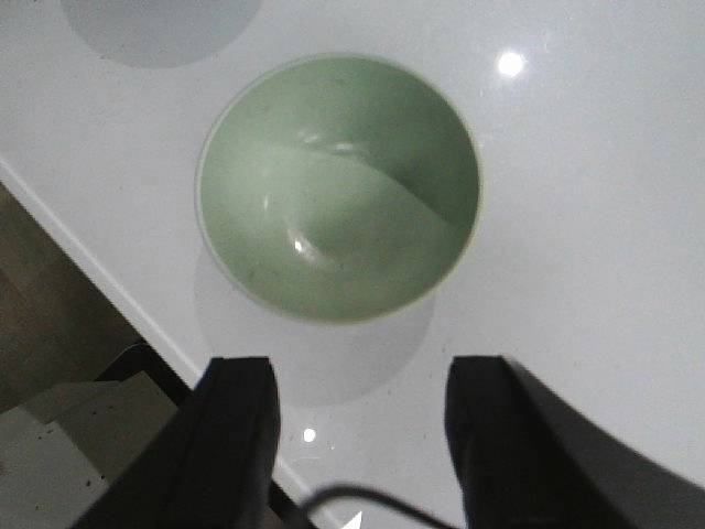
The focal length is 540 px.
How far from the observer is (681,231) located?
0.978ft

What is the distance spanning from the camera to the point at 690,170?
304mm

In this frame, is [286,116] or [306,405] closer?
[286,116]

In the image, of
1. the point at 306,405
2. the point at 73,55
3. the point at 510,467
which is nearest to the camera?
the point at 510,467

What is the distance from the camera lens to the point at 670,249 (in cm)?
29.7

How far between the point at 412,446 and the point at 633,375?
4.78 inches

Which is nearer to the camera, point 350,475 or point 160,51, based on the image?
point 350,475

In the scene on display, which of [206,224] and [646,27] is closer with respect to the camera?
[206,224]

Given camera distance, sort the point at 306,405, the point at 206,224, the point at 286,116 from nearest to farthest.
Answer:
1. the point at 206,224
2. the point at 286,116
3. the point at 306,405

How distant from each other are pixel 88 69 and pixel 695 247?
36.7 centimetres

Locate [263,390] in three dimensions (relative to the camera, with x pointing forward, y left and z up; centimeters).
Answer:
(10.0, 1.6, -2.6)

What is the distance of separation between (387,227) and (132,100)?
0.576 feet

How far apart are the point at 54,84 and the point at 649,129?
0.354 metres

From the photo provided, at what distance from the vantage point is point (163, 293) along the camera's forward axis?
30.9cm

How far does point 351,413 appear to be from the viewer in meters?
0.290

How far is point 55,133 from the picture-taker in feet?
1.085

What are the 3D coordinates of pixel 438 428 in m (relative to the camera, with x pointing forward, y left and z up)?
(0.286, -0.047, -0.093)

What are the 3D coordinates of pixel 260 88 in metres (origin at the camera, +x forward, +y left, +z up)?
(0.249, 0.040, 0.075)

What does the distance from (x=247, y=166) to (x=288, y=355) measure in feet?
0.341

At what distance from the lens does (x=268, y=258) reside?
0.279 m

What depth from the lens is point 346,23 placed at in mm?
333

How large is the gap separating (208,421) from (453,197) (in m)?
0.193

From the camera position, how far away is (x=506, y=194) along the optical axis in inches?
12.09
